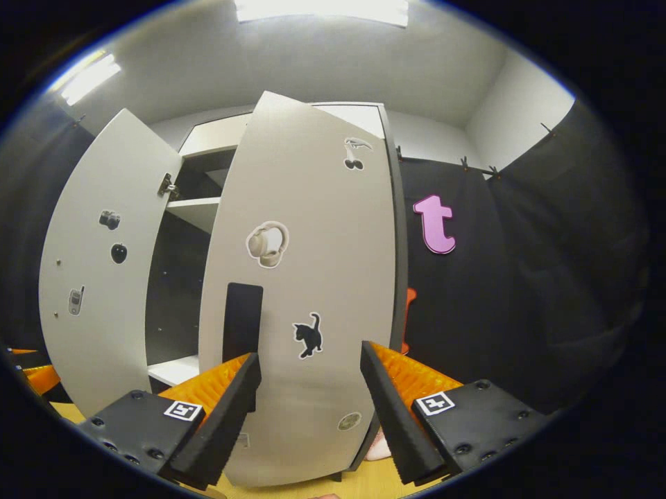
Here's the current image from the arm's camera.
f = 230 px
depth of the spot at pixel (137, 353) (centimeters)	29
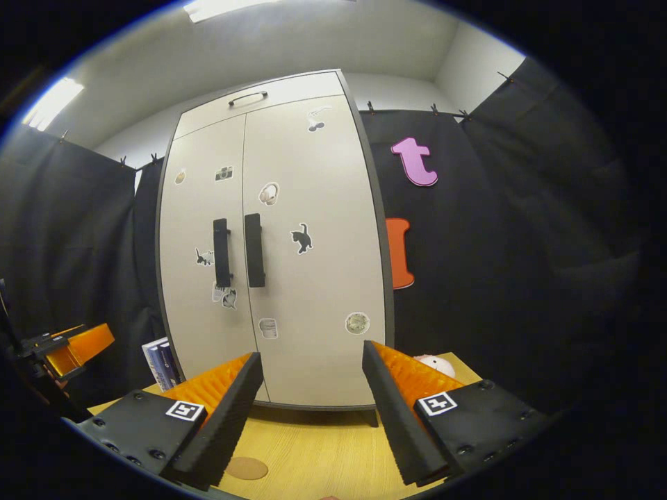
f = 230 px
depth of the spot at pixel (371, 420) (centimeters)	42
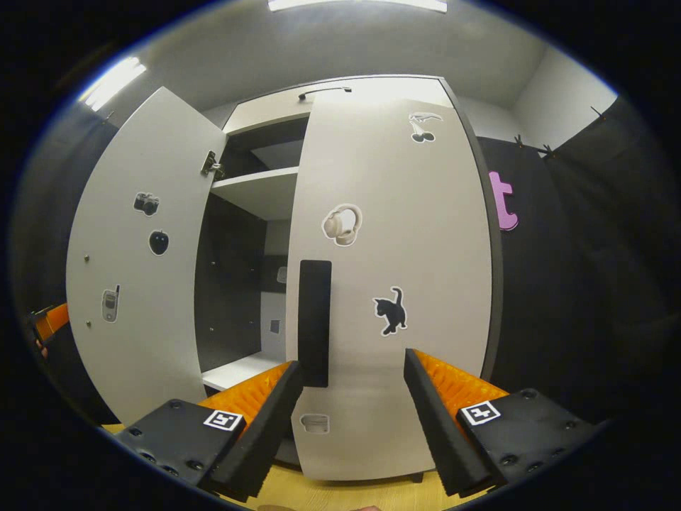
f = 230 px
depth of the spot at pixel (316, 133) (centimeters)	32
